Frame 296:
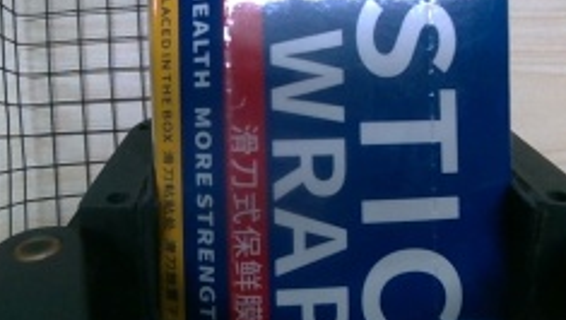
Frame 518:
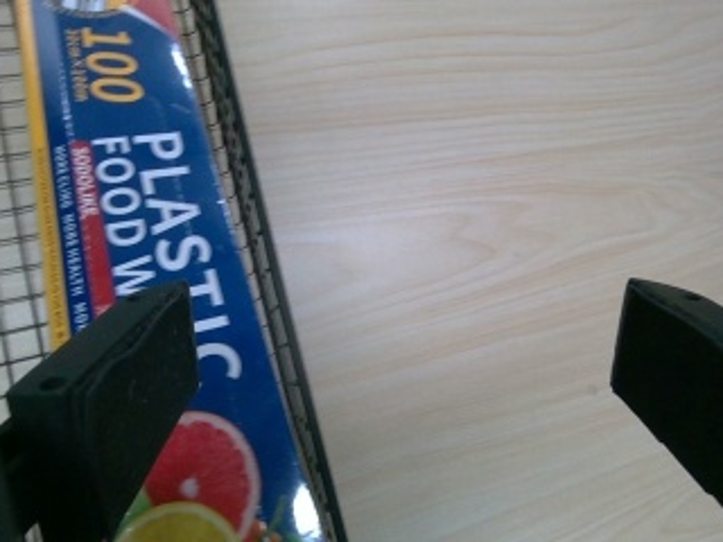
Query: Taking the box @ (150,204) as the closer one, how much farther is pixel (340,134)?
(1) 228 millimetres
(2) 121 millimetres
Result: 2
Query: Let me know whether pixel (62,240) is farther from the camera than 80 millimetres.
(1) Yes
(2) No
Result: 1
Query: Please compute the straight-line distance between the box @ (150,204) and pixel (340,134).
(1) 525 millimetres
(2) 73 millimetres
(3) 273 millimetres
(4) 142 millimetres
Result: 4
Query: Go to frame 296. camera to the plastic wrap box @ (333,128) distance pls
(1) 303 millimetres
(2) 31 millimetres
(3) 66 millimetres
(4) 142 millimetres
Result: 3
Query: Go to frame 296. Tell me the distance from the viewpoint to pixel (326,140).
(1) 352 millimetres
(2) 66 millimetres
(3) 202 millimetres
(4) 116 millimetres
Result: 2
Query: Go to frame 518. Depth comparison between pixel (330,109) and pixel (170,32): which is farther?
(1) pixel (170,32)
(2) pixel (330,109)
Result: 2
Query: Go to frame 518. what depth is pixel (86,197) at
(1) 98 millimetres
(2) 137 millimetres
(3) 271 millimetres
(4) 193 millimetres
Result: 2
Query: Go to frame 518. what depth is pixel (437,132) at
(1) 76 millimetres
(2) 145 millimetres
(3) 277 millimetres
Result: 3
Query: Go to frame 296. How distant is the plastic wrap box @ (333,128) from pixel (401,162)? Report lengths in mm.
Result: 10 millimetres
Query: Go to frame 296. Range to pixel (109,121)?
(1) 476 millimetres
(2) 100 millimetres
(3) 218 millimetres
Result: 3
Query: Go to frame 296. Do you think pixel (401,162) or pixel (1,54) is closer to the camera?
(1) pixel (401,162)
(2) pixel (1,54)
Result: 1
